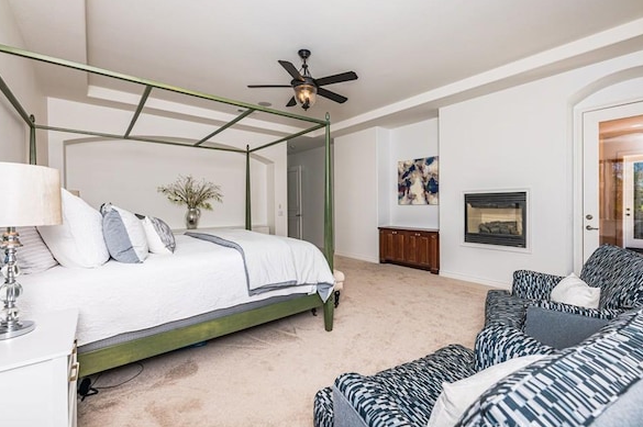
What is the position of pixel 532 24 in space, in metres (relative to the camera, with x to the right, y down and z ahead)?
(1.90, -1.70, 2.63)

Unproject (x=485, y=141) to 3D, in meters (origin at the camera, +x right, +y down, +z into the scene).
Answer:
(2.23, -0.99, 4.02)

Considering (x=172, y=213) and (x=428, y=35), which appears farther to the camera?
(x=172, y=213)

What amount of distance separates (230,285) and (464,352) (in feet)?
5.08

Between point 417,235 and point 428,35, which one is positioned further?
point 417,235

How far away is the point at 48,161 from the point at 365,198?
4.78 metres

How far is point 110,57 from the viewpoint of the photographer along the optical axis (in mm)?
3224

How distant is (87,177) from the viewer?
4606 mm

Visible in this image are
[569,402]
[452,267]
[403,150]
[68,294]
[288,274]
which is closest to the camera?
[569,402]

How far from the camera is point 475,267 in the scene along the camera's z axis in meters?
4.22

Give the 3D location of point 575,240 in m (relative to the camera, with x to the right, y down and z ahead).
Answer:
(2.97, 0.32, 3.46)

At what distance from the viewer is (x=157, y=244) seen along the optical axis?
7.72ft

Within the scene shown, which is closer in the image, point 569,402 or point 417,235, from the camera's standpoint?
point 569,402

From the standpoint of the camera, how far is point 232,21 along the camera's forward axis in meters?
2.60

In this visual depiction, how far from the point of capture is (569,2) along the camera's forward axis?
2.33m

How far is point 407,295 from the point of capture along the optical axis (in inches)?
145

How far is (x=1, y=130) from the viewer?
2.17 meters

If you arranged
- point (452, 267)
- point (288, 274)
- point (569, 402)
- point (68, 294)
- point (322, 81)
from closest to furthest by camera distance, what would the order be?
point (569, 402), point (68, 294), point (288, 274), point (322, 81), point (452, 267)

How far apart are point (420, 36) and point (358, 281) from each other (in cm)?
311

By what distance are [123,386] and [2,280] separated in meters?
0.91

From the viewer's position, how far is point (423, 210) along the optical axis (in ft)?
17.3

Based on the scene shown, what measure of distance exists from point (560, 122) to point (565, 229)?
1231mm

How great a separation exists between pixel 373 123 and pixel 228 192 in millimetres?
2967
